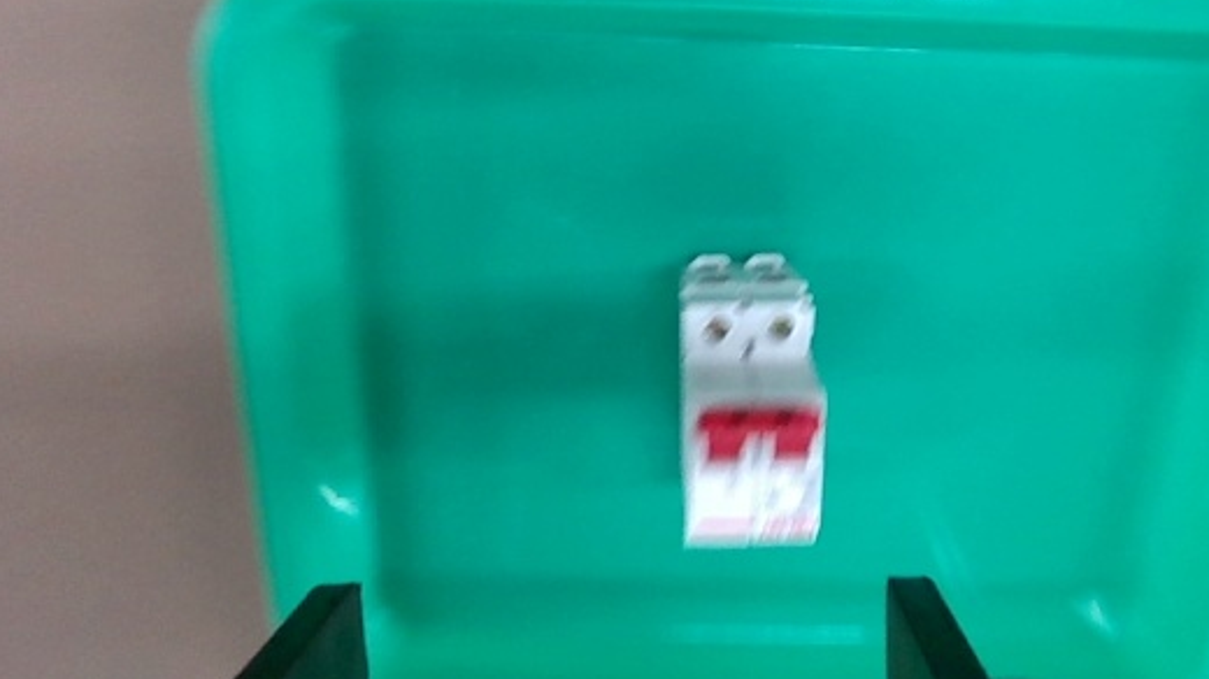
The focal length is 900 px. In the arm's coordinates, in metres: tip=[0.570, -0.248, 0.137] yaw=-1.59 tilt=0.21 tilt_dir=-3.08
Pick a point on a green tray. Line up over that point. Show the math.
Green tray: pixel (1075, 205)
Going straight down, the gripper lands at: (639, 318)
Gap right in the image ≈ 0.139 m
Gap up in the image ≈ 0.036 m
Image right, in the arm's axes = (cos(yaw), sin(yaw)) = (cos(-1.59), sin(-1.59)) = (-0.019, -1.000)
Image up, in the arm's axes = (-sin(yaw), cos(yaw)) = (1.000, -0.019)
Move = gap right * image right + gap up * image up = 0.139 * (-0.019, -1.000) + 0.036 * (1.000, -0.019) = (0.033, -0.140) m
Goal = tip + move = (0.570, -0.248) + (0.033, -0.140) = (0.603, -0.388) m
Length of the move = sqrt(0.033^2 + (-0.140)^2) = 0.144 m
Lined up before moving (within 0.02 m)? 0.144 >= 0.02, so no
